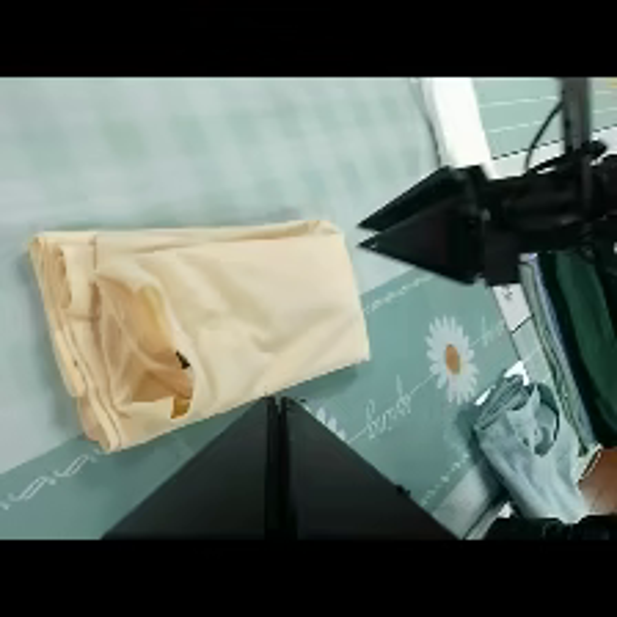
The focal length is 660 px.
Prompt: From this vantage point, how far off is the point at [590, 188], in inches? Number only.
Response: 18.1

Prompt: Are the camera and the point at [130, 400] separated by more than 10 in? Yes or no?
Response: Yes

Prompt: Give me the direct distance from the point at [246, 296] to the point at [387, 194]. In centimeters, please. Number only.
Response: 35.0

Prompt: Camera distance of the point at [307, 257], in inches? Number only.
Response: 24.2

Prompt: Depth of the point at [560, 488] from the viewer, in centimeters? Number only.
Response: 87.7

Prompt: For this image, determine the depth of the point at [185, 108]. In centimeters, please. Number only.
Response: 62.2

